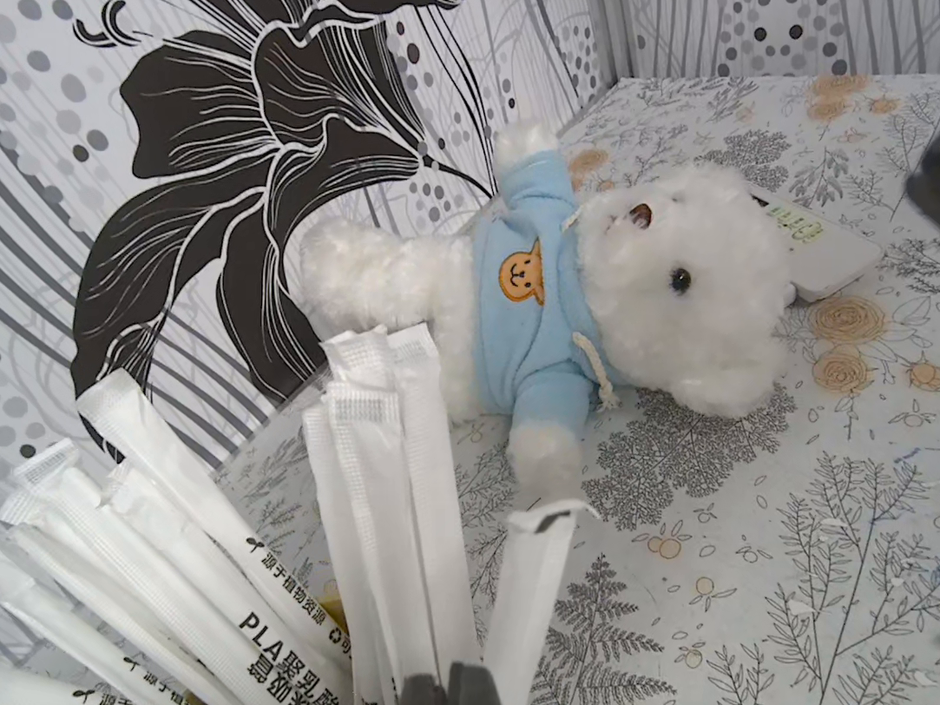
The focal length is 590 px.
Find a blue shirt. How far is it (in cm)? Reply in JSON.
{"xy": [535, 375], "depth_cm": 35.0}
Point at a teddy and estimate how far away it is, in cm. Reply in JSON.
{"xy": [628, 285], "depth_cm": 31.6}
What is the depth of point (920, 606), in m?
0.255
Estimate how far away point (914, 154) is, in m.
0.433
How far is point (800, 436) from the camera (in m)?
0.324
